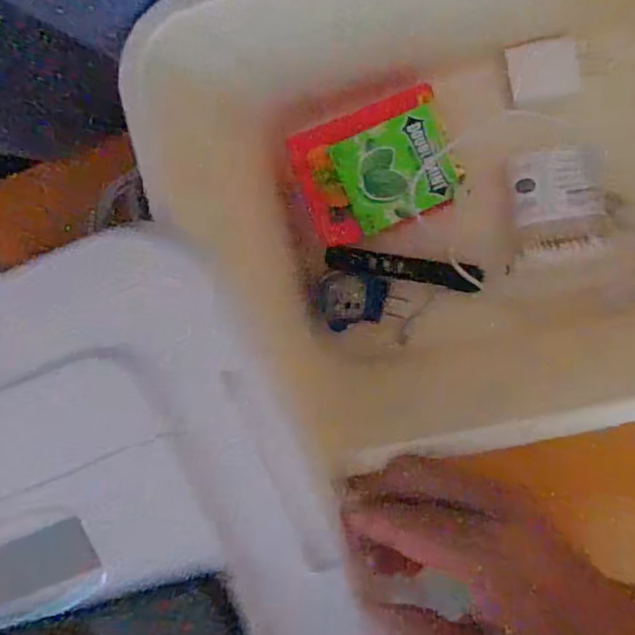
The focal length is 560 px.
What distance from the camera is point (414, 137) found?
0.344 metres

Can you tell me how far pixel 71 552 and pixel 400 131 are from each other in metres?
0.283

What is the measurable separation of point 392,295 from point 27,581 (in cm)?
25.5

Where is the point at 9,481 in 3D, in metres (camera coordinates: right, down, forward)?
(-0.132, 0.069, 0.275)

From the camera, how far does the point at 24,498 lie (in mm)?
276

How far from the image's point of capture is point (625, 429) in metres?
0.555

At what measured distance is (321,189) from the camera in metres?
0.360

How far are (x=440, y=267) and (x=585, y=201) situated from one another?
10.7cm

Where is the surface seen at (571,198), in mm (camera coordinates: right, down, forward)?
(166, -78, 338)

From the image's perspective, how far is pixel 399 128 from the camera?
1.136ft

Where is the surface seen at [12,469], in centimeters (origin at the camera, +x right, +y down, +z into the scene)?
(-13.0, 6.4, 27.4)

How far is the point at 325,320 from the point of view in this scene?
15.32 inches

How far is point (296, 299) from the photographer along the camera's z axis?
14.77 inches

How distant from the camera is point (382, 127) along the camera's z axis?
351mm

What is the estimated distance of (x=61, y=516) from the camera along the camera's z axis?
0.904ft

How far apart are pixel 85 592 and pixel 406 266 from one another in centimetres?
25.4
